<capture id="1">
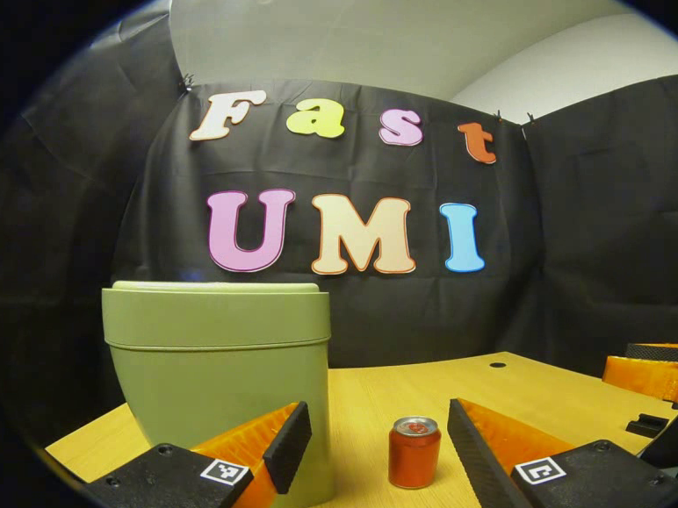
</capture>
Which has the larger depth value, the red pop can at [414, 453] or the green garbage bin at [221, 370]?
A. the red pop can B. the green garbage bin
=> A
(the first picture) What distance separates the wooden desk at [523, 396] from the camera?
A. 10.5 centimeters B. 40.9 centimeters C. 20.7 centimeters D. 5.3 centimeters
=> B
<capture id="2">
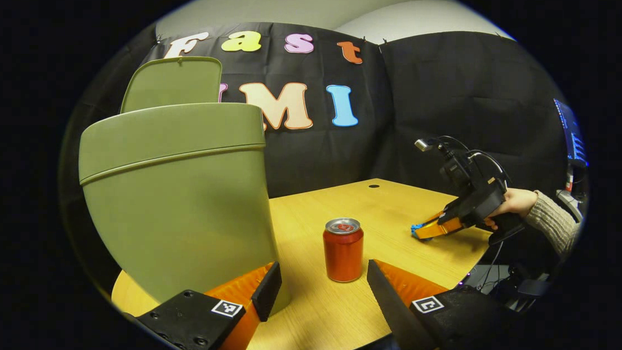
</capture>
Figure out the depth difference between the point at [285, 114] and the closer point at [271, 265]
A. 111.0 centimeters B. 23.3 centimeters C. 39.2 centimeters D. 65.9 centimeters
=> D
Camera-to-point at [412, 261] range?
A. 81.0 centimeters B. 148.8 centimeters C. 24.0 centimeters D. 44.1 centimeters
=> C
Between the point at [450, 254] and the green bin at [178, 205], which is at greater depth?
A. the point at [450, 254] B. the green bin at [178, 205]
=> A
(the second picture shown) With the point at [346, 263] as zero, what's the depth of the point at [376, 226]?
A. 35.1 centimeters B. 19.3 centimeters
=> B
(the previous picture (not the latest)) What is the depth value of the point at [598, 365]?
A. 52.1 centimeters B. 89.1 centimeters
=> A
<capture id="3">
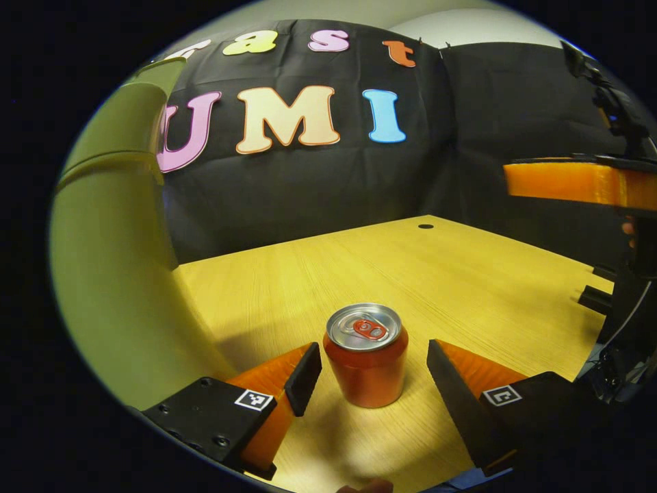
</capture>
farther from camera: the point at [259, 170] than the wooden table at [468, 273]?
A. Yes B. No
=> A
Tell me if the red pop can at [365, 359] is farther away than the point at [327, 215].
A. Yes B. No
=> B
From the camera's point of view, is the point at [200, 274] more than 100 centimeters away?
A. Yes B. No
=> B
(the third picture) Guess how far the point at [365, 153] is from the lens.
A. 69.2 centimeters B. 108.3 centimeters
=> A
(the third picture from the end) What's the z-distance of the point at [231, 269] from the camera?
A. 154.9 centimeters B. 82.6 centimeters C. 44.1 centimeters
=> B
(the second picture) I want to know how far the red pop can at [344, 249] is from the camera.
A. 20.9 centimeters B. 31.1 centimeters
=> A
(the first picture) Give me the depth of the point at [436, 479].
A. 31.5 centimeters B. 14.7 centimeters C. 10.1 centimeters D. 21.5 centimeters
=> D
